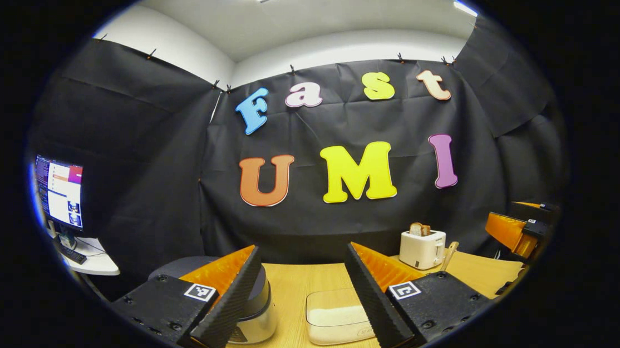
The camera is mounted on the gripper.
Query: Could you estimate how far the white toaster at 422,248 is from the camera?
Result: 0.484 m.
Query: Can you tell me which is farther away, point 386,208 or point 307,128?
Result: Point 307,128.
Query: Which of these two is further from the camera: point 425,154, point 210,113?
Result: Point 210,113.
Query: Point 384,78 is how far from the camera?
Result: 0.800 m.
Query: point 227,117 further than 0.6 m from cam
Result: Yes.
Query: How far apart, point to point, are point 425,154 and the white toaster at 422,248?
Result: 0.469 m.
